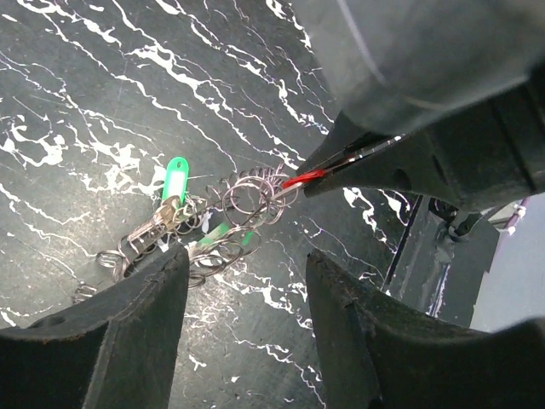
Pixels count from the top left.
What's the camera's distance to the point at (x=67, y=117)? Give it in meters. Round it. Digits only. 0.28
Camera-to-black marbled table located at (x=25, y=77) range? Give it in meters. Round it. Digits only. 0.27
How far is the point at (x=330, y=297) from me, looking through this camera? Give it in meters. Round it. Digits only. 0.10
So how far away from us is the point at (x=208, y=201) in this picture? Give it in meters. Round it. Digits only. 0.32
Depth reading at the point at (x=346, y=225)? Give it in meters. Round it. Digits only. 0.38
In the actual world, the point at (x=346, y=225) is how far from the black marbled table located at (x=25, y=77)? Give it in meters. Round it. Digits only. 0.31
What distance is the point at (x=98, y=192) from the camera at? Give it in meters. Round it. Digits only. 0.28
